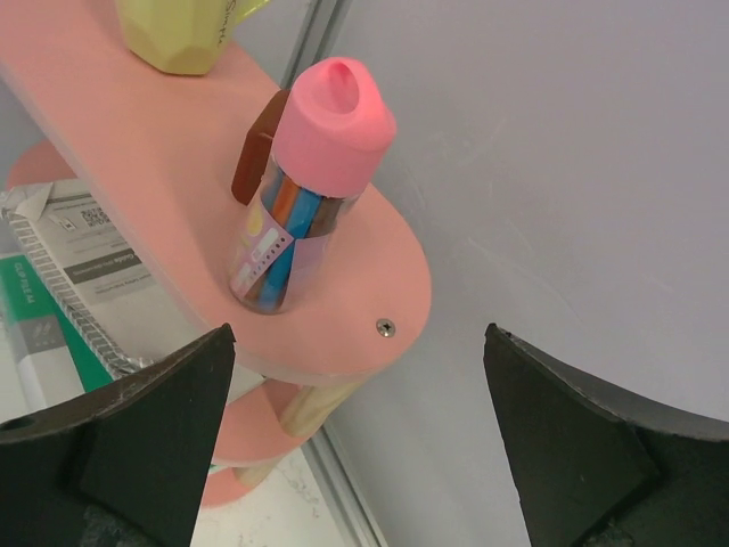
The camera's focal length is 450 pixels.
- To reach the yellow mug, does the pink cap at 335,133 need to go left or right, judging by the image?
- Left.
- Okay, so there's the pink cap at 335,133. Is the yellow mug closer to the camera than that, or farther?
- Farther.
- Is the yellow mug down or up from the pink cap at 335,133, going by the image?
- Up.
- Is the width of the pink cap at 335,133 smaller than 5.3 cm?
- Yep.
